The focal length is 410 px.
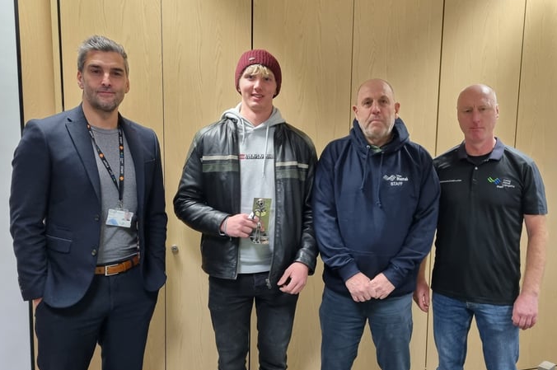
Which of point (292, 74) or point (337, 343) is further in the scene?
point (292, 74)

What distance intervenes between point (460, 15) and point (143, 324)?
100 inches

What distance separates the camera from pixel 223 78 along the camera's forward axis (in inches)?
89.8

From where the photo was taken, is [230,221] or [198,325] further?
[198,325]

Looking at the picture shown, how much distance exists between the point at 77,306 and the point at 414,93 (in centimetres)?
216

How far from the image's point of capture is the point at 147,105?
7.27 feet

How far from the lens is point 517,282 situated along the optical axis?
185 centimetres

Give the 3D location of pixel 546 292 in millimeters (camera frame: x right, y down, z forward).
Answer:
(1910, 769, 2824)

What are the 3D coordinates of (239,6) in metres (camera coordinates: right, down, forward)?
(-0.22, -0.99, 2.27)

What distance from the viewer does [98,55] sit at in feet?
5.05

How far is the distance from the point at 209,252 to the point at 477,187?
1.25 meters

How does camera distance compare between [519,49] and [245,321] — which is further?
[519,49]

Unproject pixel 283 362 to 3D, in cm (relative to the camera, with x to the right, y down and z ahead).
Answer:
(3, 82, 187)

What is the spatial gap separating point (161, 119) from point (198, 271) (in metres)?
0.87

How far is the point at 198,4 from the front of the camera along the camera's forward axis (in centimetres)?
222

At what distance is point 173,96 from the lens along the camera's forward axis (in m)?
2.24

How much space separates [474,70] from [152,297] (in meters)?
2.35

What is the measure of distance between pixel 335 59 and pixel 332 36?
5.3 inches

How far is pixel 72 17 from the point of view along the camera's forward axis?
2.09m

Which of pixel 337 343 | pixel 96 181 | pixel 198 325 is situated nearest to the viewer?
pixel 96 181

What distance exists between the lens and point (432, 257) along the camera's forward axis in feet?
8.60

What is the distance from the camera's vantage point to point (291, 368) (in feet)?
8.13

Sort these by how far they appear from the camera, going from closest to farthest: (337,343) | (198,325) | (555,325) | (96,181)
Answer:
(96,181), (337,343), (198,325), (555,325)
